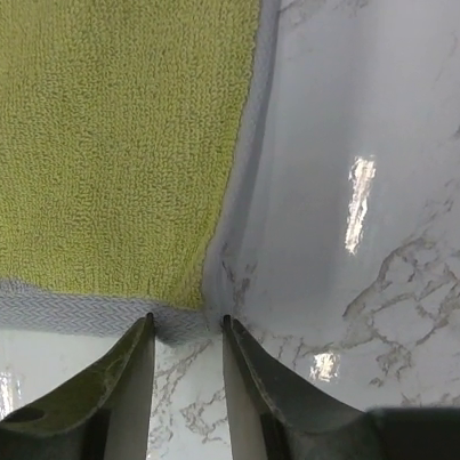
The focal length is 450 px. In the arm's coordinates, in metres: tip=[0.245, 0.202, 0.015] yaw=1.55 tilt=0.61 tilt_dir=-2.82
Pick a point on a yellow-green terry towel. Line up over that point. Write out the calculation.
Yellow-green terry towel: pixel (41, 152)
Going straight down, the gripper lands at: (188, 326)
Gap right in the image ≈ -0.048 m
Gap up in the image ≈ 0.057 m
Image right, in the arm's axes = (cos(yaw), sin(yaw)) = (cos(1.55), sin(1.55)) = (0.021, 1.000)
Image up, in the arm's axes = (-sin(yaw), cos(yaw)) = (-1.000, 0.021)
Move = gap right × image right + gap up × image up = -0.048 × (0.021, 1.000) + 0.057 × (-1.000, 0.021) = (-0.058, -0.047) m
Goal = tip + move = (0.245, 0.202) + (-0.058, -0.047) = (0.187, 0.155) m
Length of the move = √((-0.058)² + (-0.047)²) = 0.075 m
Already lined up (within 0.02 m)? 0.075 ≥ 0.02, so no
